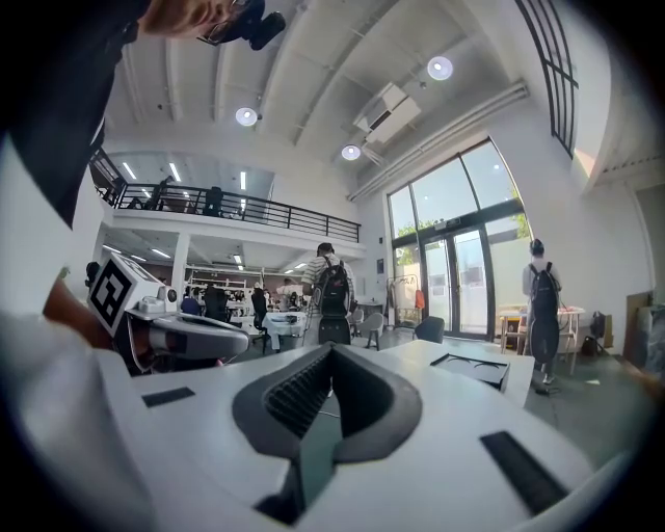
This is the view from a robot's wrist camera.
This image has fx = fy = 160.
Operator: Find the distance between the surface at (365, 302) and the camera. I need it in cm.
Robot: 509.0
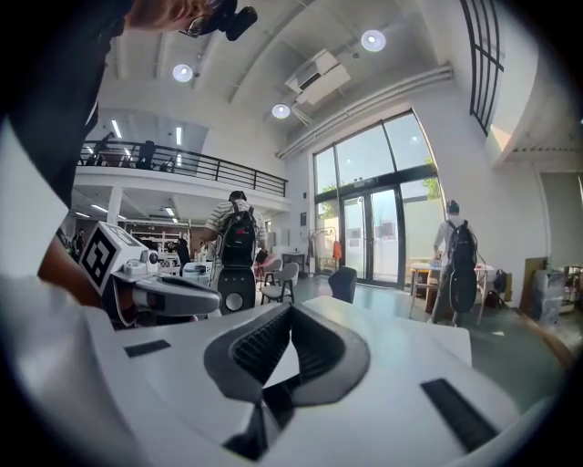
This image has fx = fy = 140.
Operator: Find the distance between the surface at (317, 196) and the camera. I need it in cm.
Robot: 458.3
